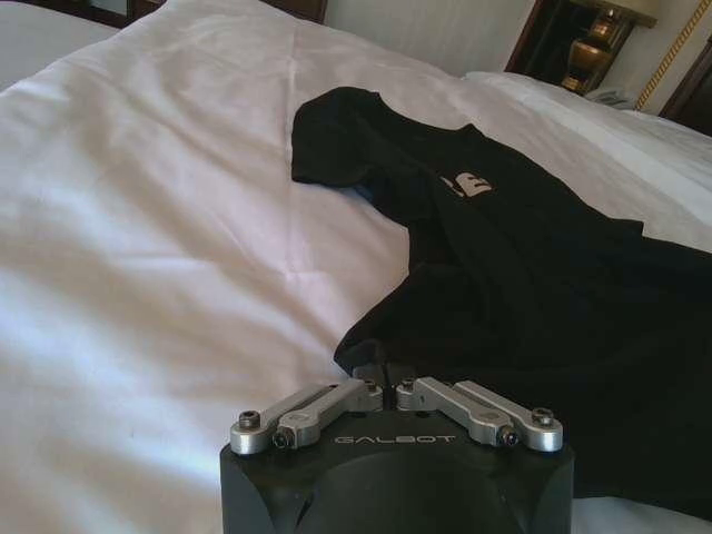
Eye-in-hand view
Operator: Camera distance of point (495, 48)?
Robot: 346.8 cm.
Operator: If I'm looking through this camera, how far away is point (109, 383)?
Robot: 21.6 cm.
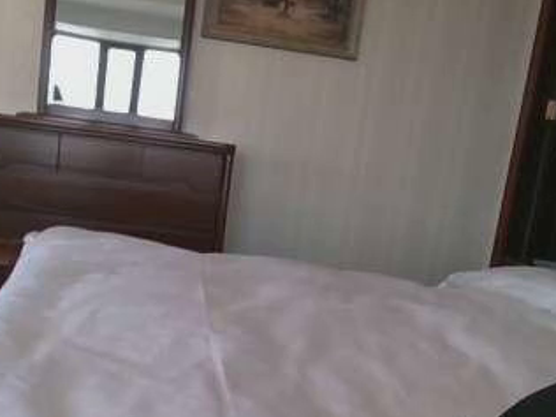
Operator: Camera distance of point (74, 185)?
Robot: 301.6 cm.
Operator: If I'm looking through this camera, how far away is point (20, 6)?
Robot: 336.6 cm.
